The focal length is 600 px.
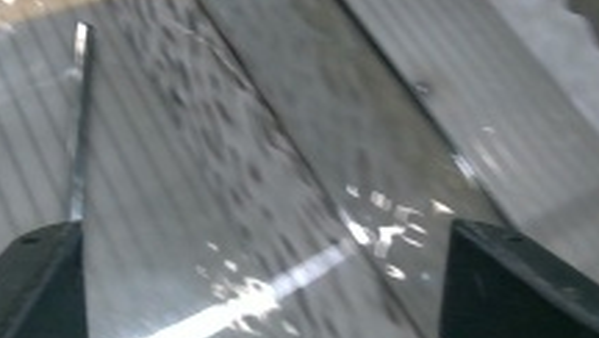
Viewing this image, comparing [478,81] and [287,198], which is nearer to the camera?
[287,198]

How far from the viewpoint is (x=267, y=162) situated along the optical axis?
7.79 inches

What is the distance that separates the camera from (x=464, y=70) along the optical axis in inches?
12.77

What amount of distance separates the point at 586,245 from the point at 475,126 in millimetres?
73

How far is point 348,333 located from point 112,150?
0.124m

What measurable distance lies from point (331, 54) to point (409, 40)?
4.25 inches

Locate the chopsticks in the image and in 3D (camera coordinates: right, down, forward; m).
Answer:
[81,128], at (-0.092, -0.017, 0.248)

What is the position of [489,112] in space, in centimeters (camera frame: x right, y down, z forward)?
(9.2, -2.7, 31.4)

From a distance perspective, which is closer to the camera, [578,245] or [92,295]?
[92,295]

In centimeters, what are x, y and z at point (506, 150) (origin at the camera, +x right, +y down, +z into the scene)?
(9.7, -0.8, 30.4)

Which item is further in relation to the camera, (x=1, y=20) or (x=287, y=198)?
(x=1, y=20)

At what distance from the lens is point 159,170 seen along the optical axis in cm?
24.7

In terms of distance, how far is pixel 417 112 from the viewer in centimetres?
20.0

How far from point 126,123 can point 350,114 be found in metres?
0.096

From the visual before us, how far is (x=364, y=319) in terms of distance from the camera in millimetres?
180

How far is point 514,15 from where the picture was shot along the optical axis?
1.132 feet

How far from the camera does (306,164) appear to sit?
18.0cm

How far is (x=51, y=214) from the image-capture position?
0.736ft
